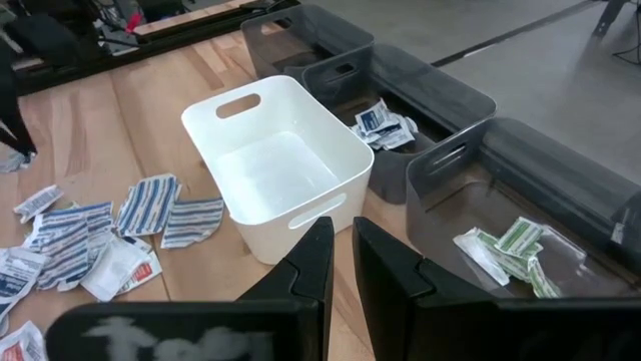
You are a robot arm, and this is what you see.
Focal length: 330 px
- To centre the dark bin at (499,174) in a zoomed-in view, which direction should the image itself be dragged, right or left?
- Left
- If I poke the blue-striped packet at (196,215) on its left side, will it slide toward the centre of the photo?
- Yes
